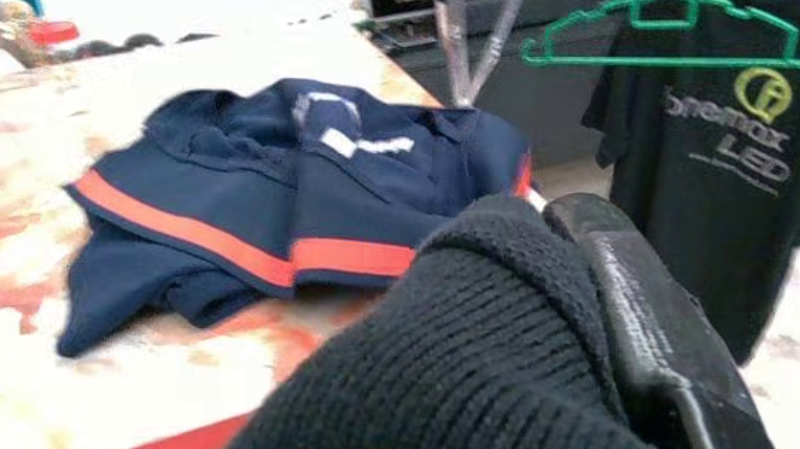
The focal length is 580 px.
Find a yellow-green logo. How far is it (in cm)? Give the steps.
Location: (762, 88)
Opposite edges: (743, 72), (782, 111)
Span in pixels = √((782 - 743)² + (111 - 72)²) = 55 px
Physical span ≈ 7.1 cm
Distance from the camera = focal length · physical span / span in pixels = 580 · 7.1 / 55 = 74.9 cm
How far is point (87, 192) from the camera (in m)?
0.337
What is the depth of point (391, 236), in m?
0.280
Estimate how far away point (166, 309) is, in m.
0.297
